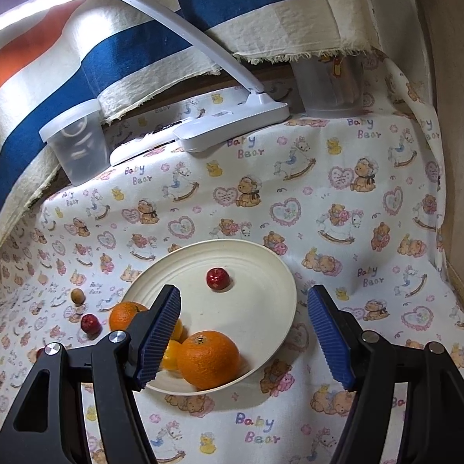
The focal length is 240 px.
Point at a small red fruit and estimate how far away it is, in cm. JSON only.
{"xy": [217, 277], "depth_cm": 25.4}
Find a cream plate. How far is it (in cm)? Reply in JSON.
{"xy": [254, 312], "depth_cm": 22.1}
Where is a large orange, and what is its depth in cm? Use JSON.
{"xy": [208, 360], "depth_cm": 14.9}
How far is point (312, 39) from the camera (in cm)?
14.3
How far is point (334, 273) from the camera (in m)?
0.26
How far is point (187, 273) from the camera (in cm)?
29.0
